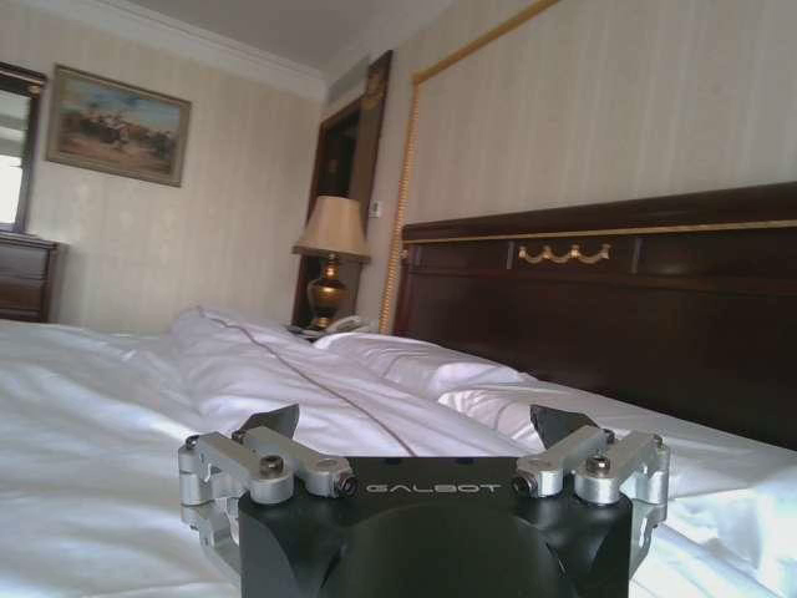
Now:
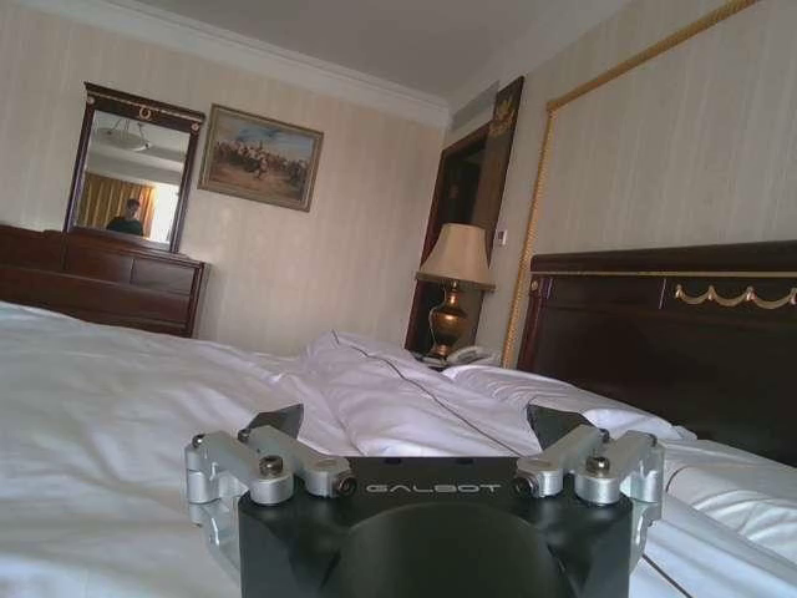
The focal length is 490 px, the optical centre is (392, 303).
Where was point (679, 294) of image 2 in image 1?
[522, 255]
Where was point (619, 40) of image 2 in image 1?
[473, 18]
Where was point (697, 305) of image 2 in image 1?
[537, 264]
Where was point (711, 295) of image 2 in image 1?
[546, 255]
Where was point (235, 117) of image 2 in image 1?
[86, 81]
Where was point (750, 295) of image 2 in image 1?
[575, 253]
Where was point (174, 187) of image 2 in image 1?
[14, 159]
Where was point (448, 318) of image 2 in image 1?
[327, 290]
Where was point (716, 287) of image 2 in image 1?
[550, 246]
